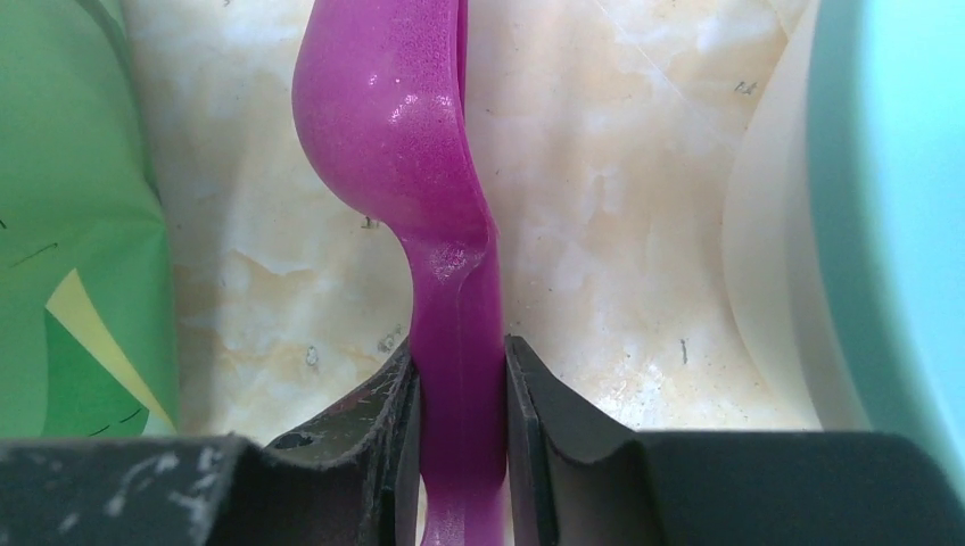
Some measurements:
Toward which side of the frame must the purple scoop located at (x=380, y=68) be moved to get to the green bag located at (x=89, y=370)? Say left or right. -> left
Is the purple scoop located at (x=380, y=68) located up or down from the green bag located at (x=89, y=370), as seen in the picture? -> up
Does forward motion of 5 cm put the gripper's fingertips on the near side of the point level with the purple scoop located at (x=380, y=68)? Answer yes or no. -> no
